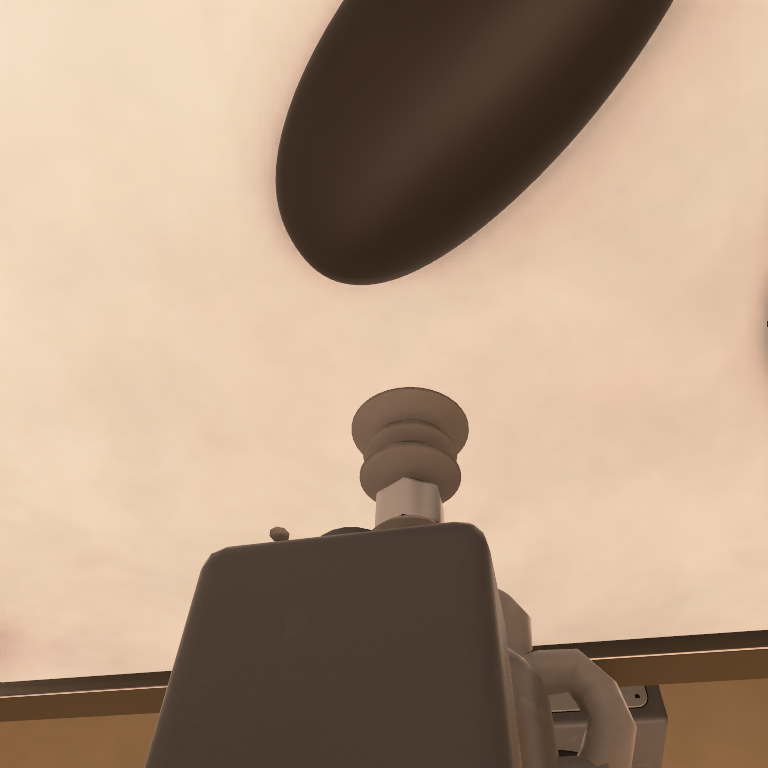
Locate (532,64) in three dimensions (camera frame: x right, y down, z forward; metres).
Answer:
(0.029, -0.063, 0.124)

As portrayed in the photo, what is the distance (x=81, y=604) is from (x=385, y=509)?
276mm

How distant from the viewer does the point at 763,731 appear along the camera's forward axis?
1957mm

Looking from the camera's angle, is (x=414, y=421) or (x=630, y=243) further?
(x=630, y=243)

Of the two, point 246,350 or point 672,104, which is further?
point 246,350

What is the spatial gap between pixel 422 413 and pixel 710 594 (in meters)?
0.243

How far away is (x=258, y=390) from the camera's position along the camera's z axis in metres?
0.222

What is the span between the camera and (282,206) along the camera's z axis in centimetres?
16.6

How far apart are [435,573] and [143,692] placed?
1.418 ft

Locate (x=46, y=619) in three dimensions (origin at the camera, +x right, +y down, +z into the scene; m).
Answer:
(-0.179, 0.125, 0.336)

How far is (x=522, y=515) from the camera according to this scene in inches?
10.35

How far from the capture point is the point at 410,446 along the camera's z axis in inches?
4.66

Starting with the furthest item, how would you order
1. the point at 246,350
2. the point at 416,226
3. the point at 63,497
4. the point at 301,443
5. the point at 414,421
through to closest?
1. the point at 63,497
2. the point at 301,443
3. the point at 246,350
4. the point at 416,226
5. the point at 414,421

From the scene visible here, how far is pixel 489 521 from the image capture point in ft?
0.874

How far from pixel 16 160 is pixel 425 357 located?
13.0 cm

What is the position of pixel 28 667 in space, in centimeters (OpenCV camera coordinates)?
(-21.0, 16.8, 37.5)

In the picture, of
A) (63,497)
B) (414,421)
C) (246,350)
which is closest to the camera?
(414,421)

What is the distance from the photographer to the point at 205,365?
0.215m

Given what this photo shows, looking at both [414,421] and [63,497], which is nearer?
[414,421]

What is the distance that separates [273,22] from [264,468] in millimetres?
157

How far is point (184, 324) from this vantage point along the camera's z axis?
20.4cm

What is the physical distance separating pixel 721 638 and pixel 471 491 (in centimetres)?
21.2

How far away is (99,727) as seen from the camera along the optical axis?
2438 millimetres
